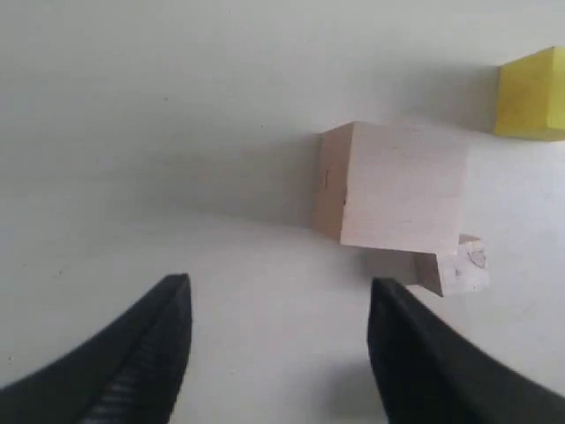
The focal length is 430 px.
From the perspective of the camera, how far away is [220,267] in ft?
1.115

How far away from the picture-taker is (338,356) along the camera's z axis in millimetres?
360

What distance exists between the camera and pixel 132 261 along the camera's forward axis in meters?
0.329

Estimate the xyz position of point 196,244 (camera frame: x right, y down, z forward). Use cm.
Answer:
(-6.5, 4.0, 33.6)

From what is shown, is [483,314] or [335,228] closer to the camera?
[335,228]

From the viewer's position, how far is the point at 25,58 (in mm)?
313

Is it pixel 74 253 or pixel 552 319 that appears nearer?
pixel 74 253

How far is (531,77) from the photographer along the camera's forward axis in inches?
13.13

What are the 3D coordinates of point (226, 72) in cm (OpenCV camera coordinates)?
(-4.2, -9.1, 33.4)

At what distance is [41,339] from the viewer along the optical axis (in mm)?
322

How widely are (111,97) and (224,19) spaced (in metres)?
0.103

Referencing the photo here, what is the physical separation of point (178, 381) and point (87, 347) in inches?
1.31

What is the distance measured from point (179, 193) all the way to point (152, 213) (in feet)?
0.083

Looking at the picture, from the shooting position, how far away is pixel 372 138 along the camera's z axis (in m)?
0.273

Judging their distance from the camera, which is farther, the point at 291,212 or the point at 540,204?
the point at 540,204

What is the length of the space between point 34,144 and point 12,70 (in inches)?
2.13

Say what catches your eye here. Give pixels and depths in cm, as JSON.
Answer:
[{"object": "large wood cube", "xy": [393, 188], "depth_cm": 27.8}, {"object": "yellow cube", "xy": [531, 94], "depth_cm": 33.2}, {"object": "small cube", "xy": [455, 266], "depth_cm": 33.2}]

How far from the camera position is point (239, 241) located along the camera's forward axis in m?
0.341
